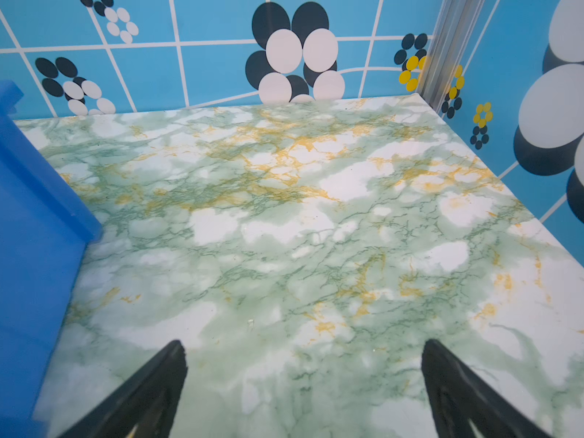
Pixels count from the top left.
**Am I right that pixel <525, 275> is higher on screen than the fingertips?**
Yes.

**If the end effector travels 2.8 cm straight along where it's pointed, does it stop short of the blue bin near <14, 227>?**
Yes.

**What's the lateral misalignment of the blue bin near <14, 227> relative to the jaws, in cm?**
16.4 cm to the left.

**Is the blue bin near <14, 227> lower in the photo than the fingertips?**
No.

